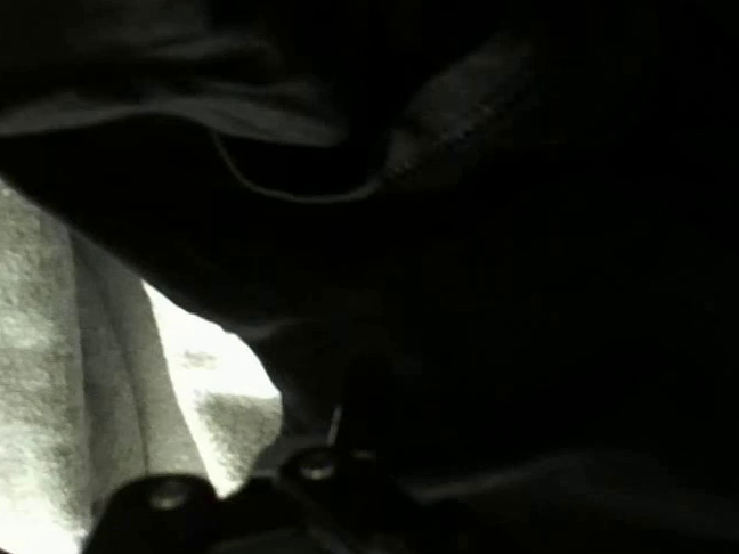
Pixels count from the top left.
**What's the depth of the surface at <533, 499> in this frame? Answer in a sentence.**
The camera sees the surface at <533, 499> at a depth of 19 cm.

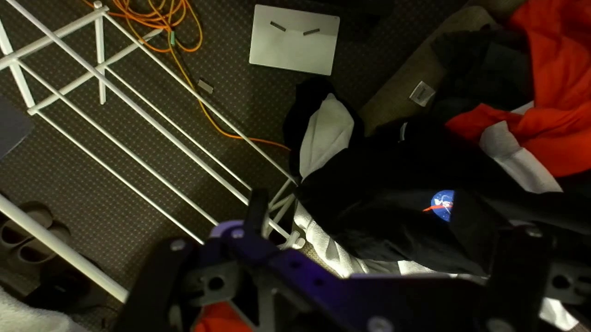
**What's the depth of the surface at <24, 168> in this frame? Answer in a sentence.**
The camera sees the surface at <24, 168> at a depth of 137 cm.

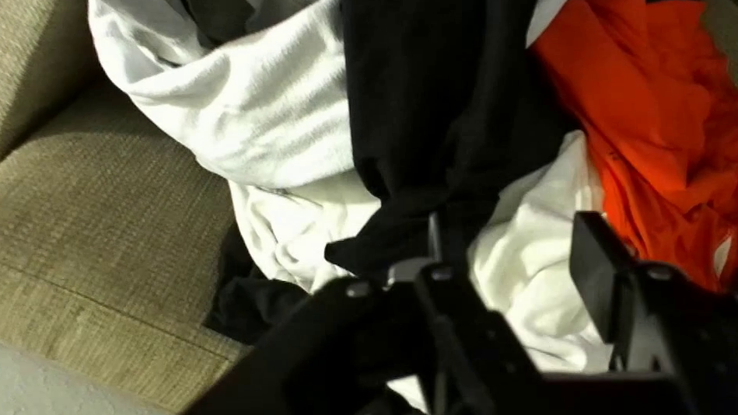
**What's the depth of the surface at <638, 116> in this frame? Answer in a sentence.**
The camera sees the surface at <638, 116> at a depth of 47 cm.

